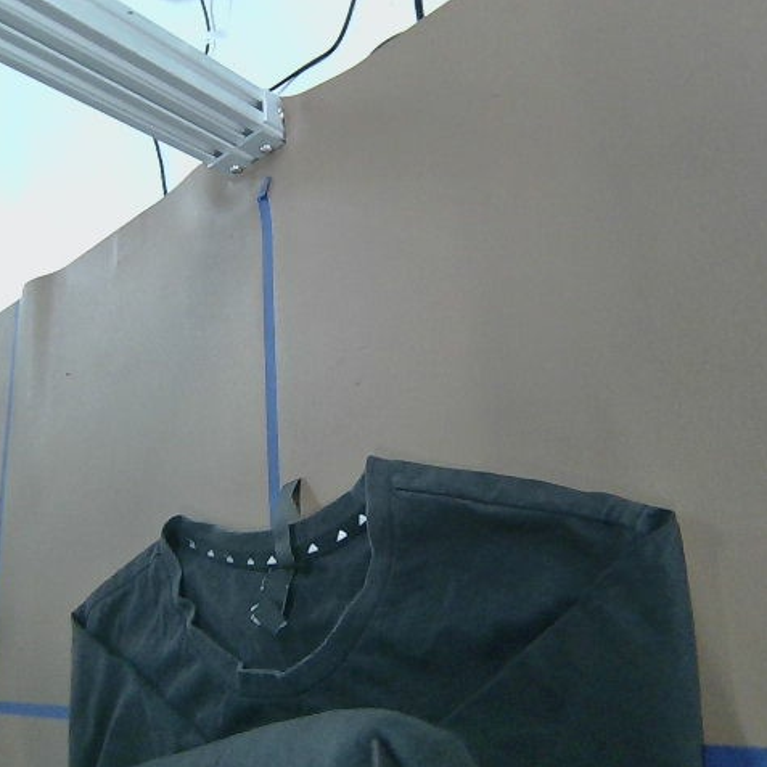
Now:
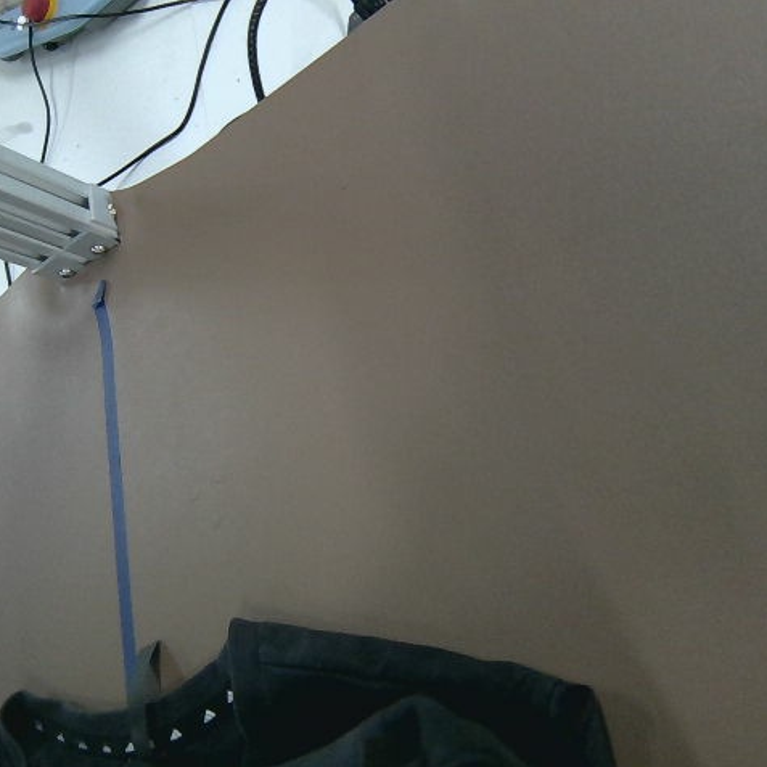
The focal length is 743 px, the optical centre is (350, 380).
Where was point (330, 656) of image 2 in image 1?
[451, 485]
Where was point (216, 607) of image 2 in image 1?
[352, 450]
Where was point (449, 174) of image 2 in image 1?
[593, 85]
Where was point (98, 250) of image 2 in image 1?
[266, 149]
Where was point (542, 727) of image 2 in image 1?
[628, 541]
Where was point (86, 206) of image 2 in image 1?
[260, 108]
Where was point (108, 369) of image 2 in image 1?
[267, 253]
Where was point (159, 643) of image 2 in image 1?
[301, 480]
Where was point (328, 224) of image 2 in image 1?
[477, 128]
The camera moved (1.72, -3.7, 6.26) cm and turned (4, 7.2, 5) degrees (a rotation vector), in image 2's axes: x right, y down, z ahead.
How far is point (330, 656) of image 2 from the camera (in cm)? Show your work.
In image 1: (451, 485)
Lens distortion: small
Corrected for the turn = (451, 485) rotated by (-4, -7.2, -5) degrees = (369, 532)
Parallax in y = 532 - 656 = -124 px
Pixels from centre = 532 - 380 = 152 px
Depth = (focal length * move down - pixels from centre * move ahead) / parallax = (743 * (-3.7) - 152 * 6.26) / (-124) = (-2749.1 - 951.52) / (-124) = -3700.62 / (-124) = 29.8 cm
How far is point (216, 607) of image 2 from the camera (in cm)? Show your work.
In image 1: (352, 450)
Lens distortion: small
Corrected for the turn = (352, 450) rotated by (-4, -7.2, -5) degrees = (266, 507)
Parallax in y = 507 - 607 = -100 px
Pixels from centre = 507 - 380 = 127 px
Depth = (focal length * move down - pixels from centre * move ahead) / parallax = (743 * (-3.7) - 127 * 6.26) / (-100) = (-2749.1 - 795.02) / (-100) = -3544.12 / (-100) = 35.4 cm
